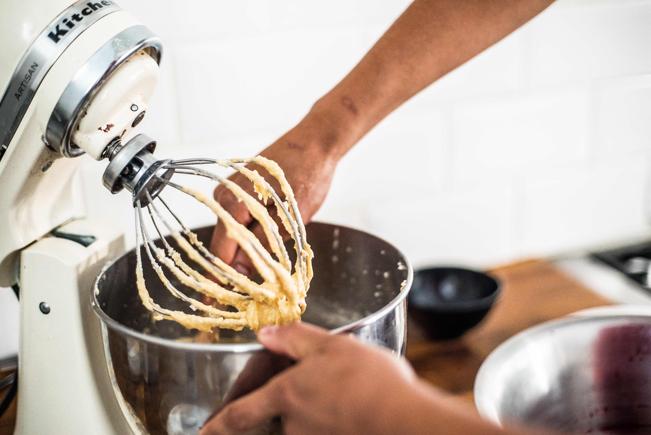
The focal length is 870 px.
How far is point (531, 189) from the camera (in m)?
1.20
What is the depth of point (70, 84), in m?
0.59
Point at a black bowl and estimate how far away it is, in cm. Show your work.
Pixel: (450, 300)
Opposite edges: (409, 308), (499, 290)
Size in pixels = sqrt((499 - 409)^2 + (308 - 290)^2) = 92 px
Actual size: about 10.4 cm
Depth = focal length * actual size / size in pixels = 870 * 10.4 / 92 = 98.3 cm
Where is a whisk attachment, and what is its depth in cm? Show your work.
Pixel: (227, 279)
Opposite edges: (112, 152), (299, 314)
Size in pixels = sqrt((299 - 112)^2 + (314 - 152)^2) = 247 px
Actual size: about 18.4 cm
Depth = focal length * actual size / size in pixels = 870 * 18.4 / 247 = 64.8 cm
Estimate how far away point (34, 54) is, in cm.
59.1
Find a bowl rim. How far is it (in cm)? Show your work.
Pixel: (247, 346)
Opposite edges: (103, 322), (408, 291)
Size in pixels = sqrt((408 - 103)^2 + (322 - 291)^2) = 307 px
Actual size: about 20.1 cm
Depth = focal length * actual size / size in pixels = 870 * 20.1 / 307 = 57.0 cm
